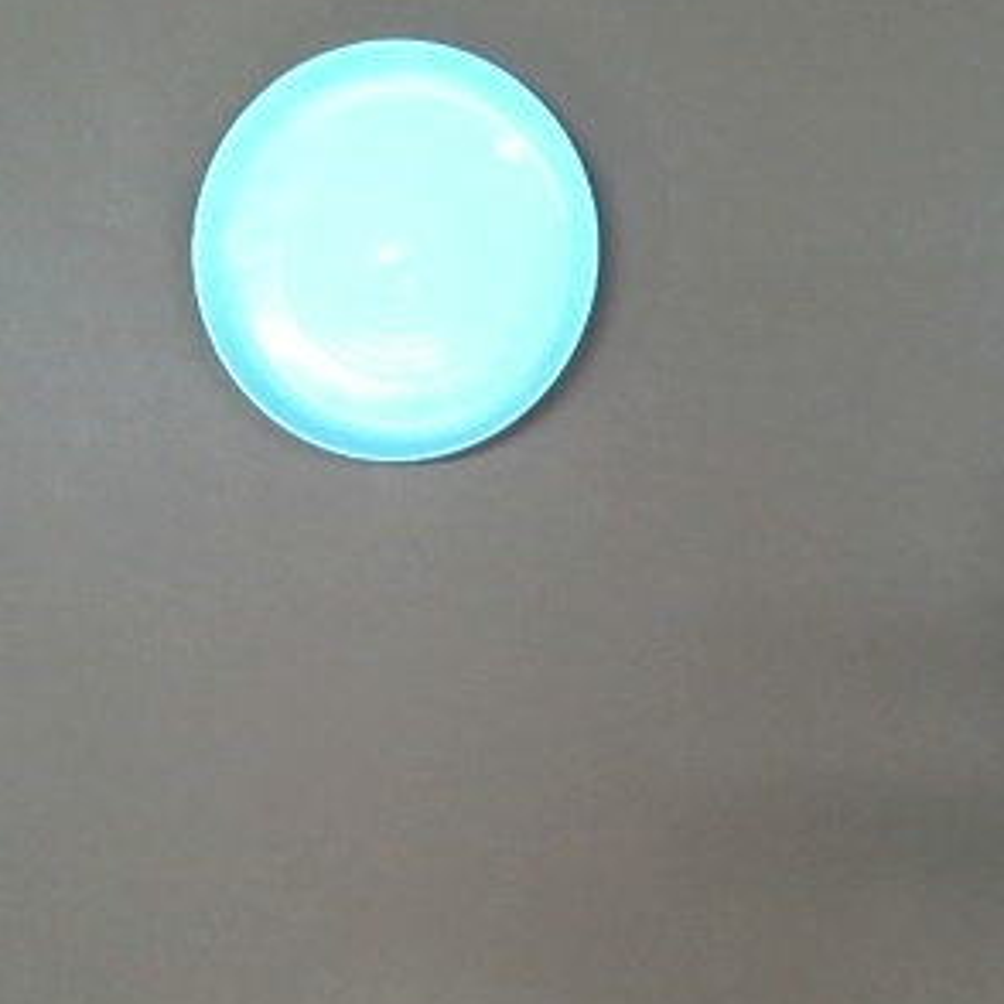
What's the actual width across the blue plate at (394, 227)? Measure in centimeters.
18.6 centimetres
How far does the camera sit from the blue plate at (394, 227)? Measure in centimeters.
60.8 centimetres
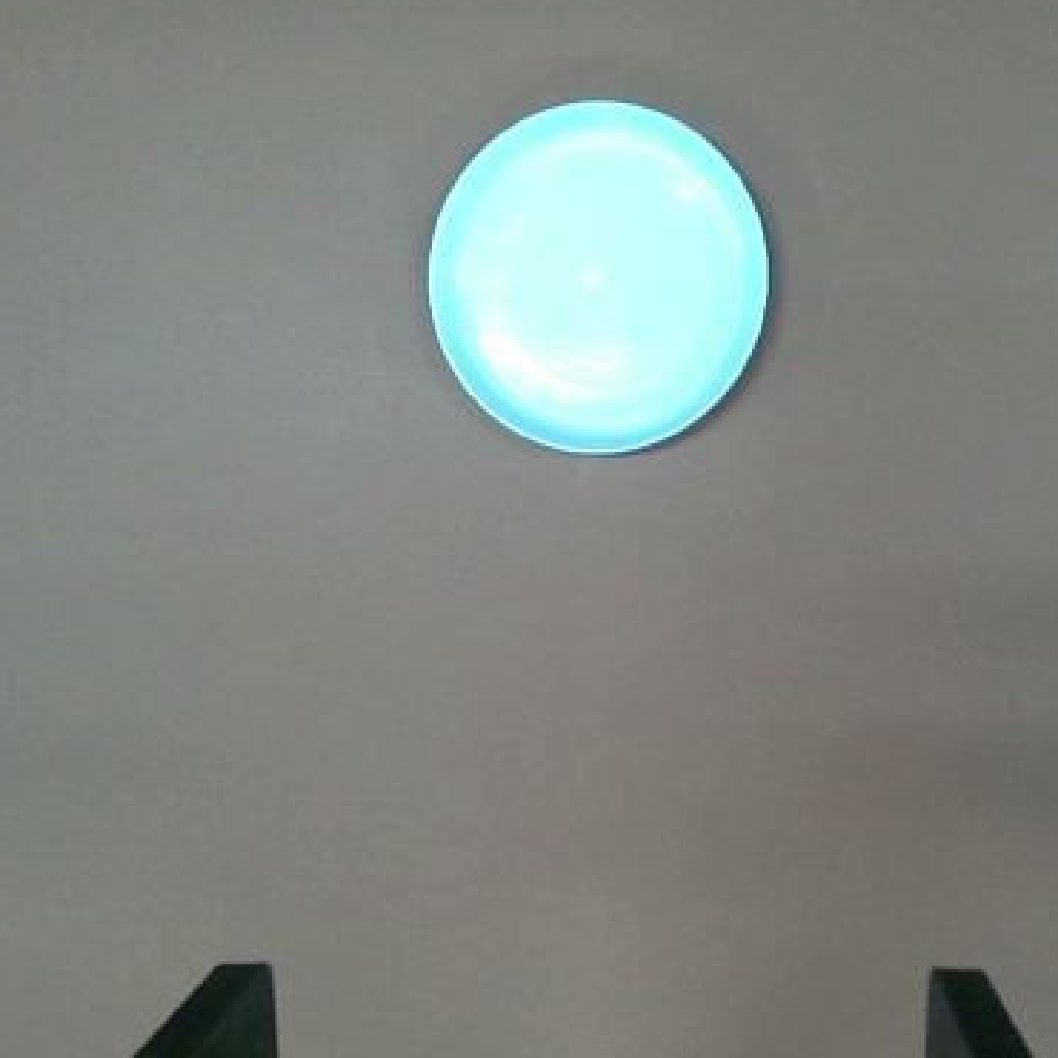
How far does the camera sit from the blue plate at (599, 250)? Measure in centimeters.
60.9 centimetres
